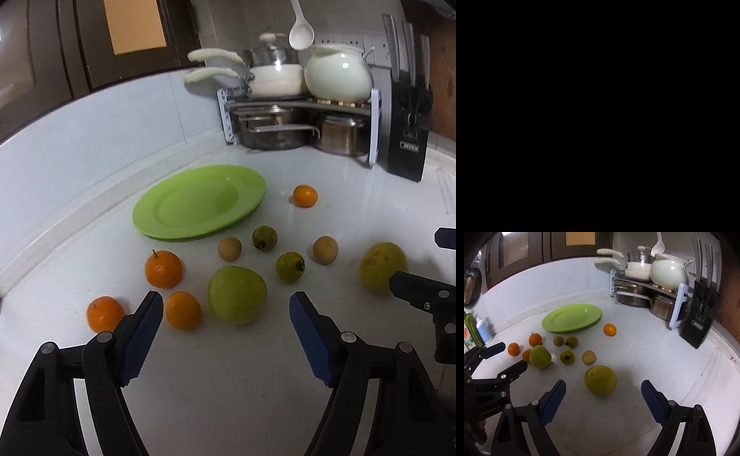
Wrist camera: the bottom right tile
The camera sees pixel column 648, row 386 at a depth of 9.1 cm.
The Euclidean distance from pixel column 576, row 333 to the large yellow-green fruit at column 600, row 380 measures 19.6 cm.
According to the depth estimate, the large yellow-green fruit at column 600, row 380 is 14.0 cm from the camera.
